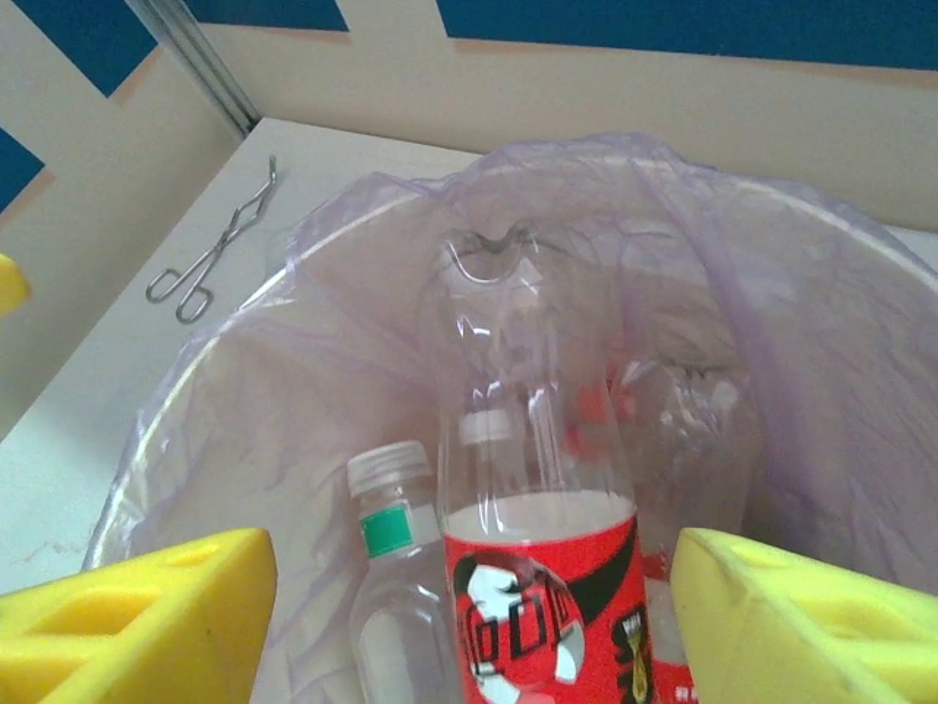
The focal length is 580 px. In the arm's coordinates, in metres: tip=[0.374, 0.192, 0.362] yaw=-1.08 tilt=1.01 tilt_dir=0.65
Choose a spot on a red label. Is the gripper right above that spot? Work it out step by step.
Red label: at (551, 616)
Spot straight below the gripper: (554, 616)
Gap right in the picture ≈ -0.001 m
Gap up in the picture ≈ 0.000 m
Picture right, in the arm's axes = (cos(yaw), sin(yaw)) = (cos(-1.08), sin(-1.08)) = (0.471, -0.882)
Picture up, in the arm's axes = (-sin(yaw), cos(yaw)) = (0.882, 0.471)
Move = gap right × picture right + gap up × picture up = -0.001 × (0.471, -0.882) + 0.000 × (0.882, 0.471) = (0.000, 0.001) m
Goal = tip + move = (0.374, 0.192) + (0.000, 0.001) = (0.374, 0.193) m
Length of the move = √(0.000² + 0.001²) = 0.001 m
Lined up (within 0.02 m)? 0.001 < 0.02, so yes
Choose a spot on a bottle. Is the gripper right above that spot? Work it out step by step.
Bottle: at (535, 505)
Spot straight below the gripper: (554, 616)
Gap right in the picture ≈ -0.003 m
Gap up in the picture ≈ 0.032 m
Picture right, in the arm's axes = (cos(yaw), sin(yaw)) = (cos(-1.08), sin(-1.08)) = (0.471, -0.882)
Picture up, in the arm's axes = (-sin(yaw), cos(yaw)) = (0.882, 0.471)
Move = gap right × picture right + gap up × picture up = -0.003 × (0.471, -0.882) + 0.032 × (0.882, 0.471) = (0.027, 0.018) m
Goal = tip + move = (0.374, 0.192) + (0.027, 0.018) = (0.401, 0.210) m
Length of the move = √(0.027² + 0.018²) = 0.032 m
Lined up (within 0.02 m)? 0.032 ≥ 0.02, so no
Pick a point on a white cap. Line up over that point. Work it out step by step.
White cap: at (396, 462)
Spot straight below the gripper: (554, 616)
Gap right in the picture ≈ -0.078 m
Gap up in the picture ≈ 0.075 m
Picture right, in the arm's axes = (cos(yaw), sin(yaw)) = (cos(-1.08), sin(-1.08)) = (0.471, -0.882)
Picture up, in the arm's axes = (-sin(yaw), cos(yaw)) = (0.882, 0.471)
Move = gap right × picture right + gap up × picture up = -0.078 × (0.471, -0.882) + 0.075 × (0.882, 0.471) = (0.029, 0.104) m
Goal = tip + move = (0.374, 0.192) + (0.029, 0.104) = (0.403, 0.296) m
Length of the move = √(0.029² + 0.104²) = 0.108 m
Lined up before the move (within 0.02 m)? 0.108 ≥ 0.02, so no
